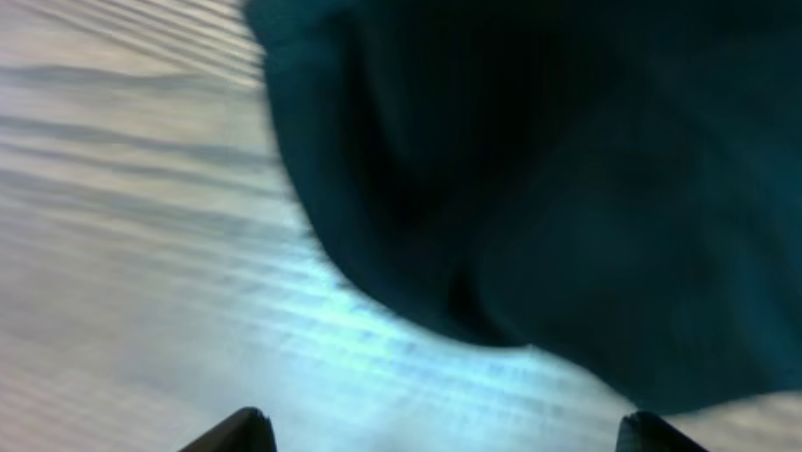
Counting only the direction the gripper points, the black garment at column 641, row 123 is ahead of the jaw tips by 6 centimetres.
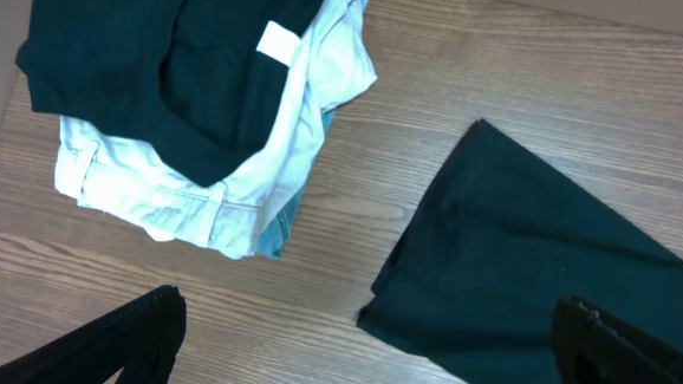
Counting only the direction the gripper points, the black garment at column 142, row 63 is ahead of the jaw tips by 21 centimetres.
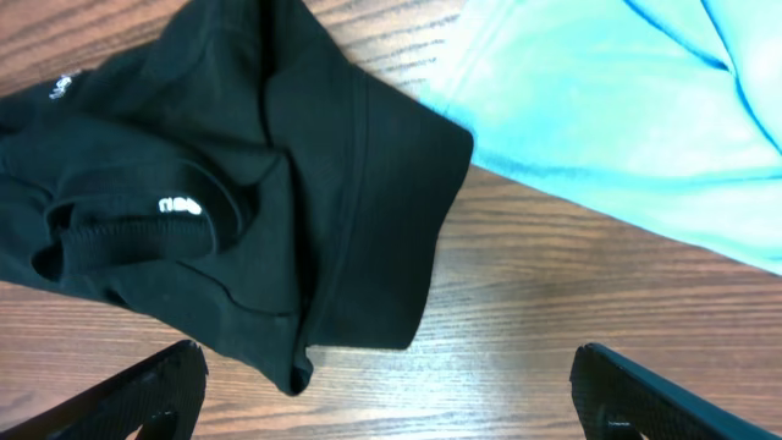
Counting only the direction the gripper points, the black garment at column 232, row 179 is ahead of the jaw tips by 12 centimetres.
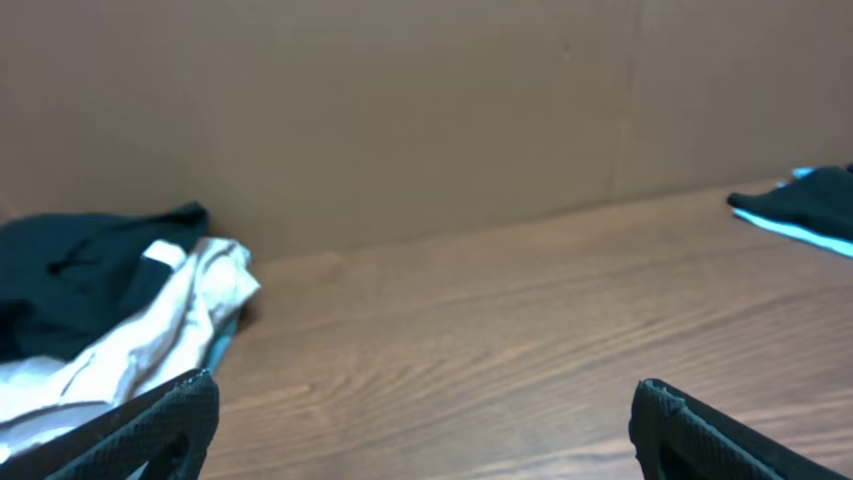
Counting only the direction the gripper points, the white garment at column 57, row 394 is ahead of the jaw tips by 16 centimetres.
